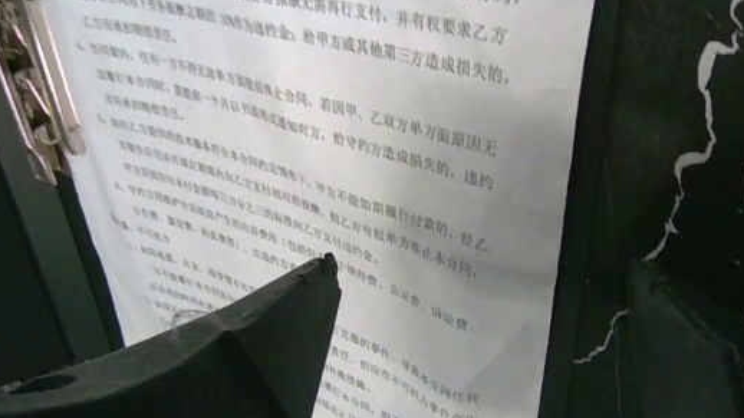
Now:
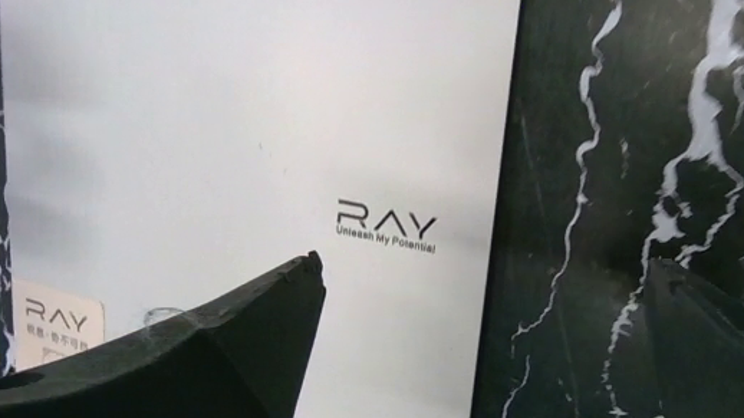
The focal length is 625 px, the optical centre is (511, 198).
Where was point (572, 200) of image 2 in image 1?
[657, 226]
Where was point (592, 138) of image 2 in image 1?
[702, 149]
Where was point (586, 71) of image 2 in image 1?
[712, 46]
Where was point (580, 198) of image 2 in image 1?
[670, 227]
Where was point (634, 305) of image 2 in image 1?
hidden
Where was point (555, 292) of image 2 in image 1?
[613, 332]
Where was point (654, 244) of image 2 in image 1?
out of view
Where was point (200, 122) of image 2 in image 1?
[179, 25]
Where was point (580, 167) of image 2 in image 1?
[678, 185]
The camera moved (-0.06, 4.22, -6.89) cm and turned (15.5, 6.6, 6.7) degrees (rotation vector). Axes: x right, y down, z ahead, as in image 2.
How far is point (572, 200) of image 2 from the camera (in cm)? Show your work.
Match in image 1: (657, 226)
Lens distortion: small
Corrected for the turn = (657, 226) rotated by (-15.5, -6.6, -6.7) degrees = (600, 385)
Parallax in y = 385 - 200 = 185 px
Pixels from centre = 385 - 198 = 187 px
Depth = (focal length × move down - pixels from centre × move ahead) / parallax = (625 × 4.22 - 187 × (-6.89)) / 185 = (2637.5 - (-1288.43)) / 185 = 3925.93 / 185 = 21.2 cm
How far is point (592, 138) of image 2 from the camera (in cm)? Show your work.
Match in image 1: (702, 149)
Lens distortion: small
Corrected for the turn = (702, 149) rotated by (-15.5, -6.6, -6.7) degrees = (630, 301)
Parallax in y = 301 - 138 = 163 px
Pixels from centre = 301 - 198 = 103 px
Depth = (focal length × move down - pixels from centre × move ahead) / parallax = (625 × 4.22 - 103 × (-6.89)) / 163 = (2637.5 - (-709.67)) / 163 = 3347.17 / 163 = 20.5 cm
